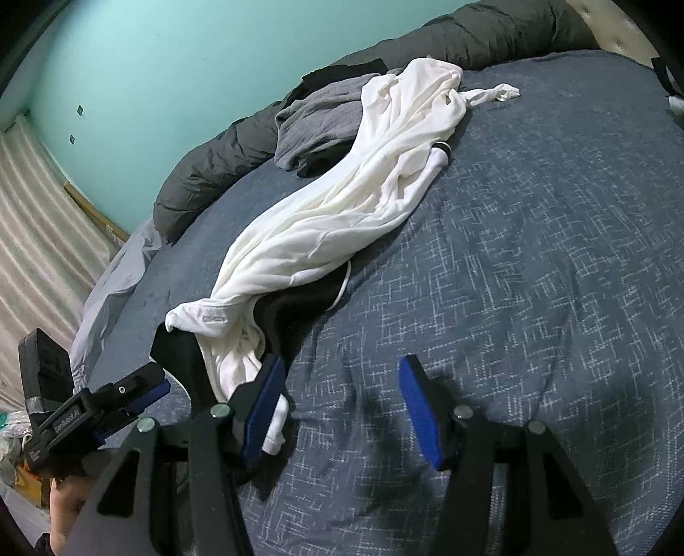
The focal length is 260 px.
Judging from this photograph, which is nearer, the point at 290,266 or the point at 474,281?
the point at 474,281

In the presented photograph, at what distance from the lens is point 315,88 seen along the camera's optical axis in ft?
1.776

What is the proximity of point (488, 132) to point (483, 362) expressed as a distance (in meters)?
0.285

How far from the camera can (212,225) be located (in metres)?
0.643

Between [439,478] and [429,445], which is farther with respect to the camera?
[439,478]

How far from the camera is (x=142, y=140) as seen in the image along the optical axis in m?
0.961

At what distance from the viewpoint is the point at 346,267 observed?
22.2cm

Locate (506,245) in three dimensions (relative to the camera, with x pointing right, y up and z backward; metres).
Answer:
(0.114, 0.033, -0.153)

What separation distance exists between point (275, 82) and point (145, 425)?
1187mm

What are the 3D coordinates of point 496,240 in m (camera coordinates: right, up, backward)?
(0.109, 0.037, -0.160)

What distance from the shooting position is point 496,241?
6.29 inches

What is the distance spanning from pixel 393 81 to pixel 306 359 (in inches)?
19.72

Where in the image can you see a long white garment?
(342, 192)

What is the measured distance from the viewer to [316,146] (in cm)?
47.2

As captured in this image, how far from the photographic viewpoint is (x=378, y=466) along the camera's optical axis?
12.2cm

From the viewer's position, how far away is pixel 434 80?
0.337m

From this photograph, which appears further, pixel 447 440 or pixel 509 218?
pixel 509 218

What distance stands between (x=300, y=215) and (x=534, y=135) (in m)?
0.276
